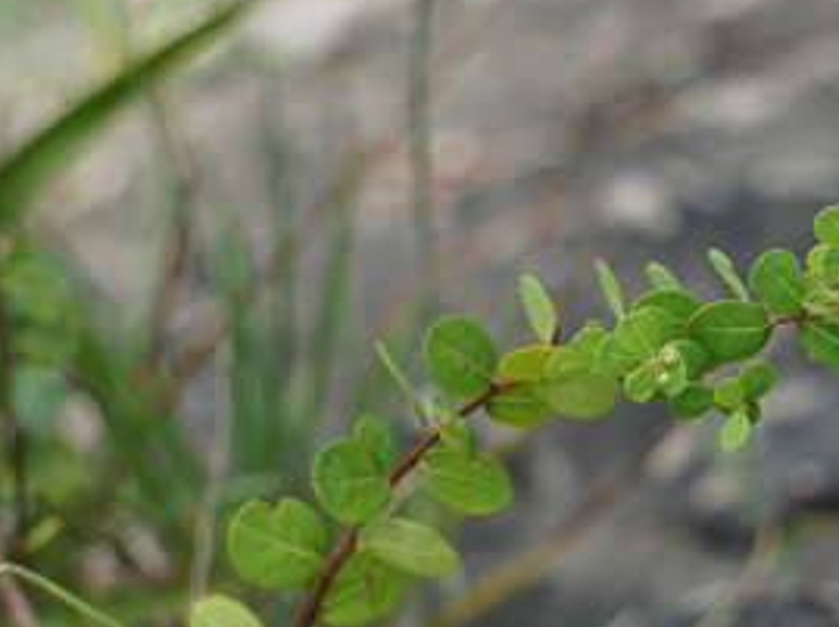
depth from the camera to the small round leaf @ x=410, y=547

That's 12.3 inches.

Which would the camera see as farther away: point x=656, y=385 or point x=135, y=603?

Point x=135, y=603 is further away.

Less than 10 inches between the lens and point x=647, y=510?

No.

